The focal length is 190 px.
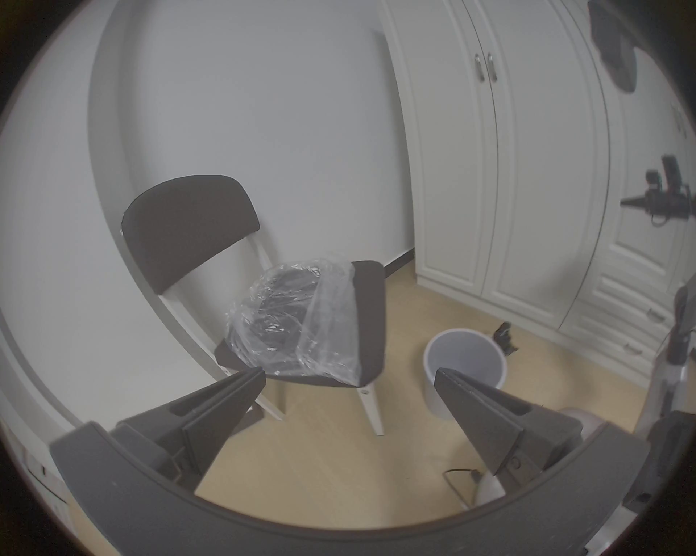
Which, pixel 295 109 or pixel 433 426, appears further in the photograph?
pixel 295 109

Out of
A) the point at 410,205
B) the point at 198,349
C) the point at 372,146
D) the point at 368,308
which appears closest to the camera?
the point at 368,308

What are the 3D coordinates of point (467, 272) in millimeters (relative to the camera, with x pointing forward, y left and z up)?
(816, -574, 28)

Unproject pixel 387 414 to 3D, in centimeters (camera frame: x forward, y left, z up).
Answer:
(56.3, -13.8, -47.7)

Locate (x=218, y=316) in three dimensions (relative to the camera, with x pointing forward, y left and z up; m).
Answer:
(0.652, 0.519, -0.153)

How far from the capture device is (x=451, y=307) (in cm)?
91.6

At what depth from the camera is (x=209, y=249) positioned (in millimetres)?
378

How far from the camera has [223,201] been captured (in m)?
0.423

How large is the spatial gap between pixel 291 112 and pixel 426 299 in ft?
3.622

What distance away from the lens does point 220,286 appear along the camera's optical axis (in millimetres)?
625

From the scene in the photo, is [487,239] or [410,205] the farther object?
[410,205]

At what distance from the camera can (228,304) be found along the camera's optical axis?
2.181 ft

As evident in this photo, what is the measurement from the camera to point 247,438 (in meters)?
0.533

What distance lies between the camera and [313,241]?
33.13 inches

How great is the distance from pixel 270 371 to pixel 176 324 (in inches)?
13.58

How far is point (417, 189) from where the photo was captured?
804mm

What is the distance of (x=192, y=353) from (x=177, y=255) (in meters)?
0.286

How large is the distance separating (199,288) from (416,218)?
0.998 m

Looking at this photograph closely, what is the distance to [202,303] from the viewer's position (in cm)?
59.5

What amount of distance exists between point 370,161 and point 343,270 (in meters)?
0.737

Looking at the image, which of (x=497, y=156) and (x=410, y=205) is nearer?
(x=497, y=156)

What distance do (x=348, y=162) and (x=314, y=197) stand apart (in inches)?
9.74

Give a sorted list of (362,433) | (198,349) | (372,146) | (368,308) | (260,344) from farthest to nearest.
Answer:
(372,146) > (362,433) > (198,349) > (368,308) > (260,344)
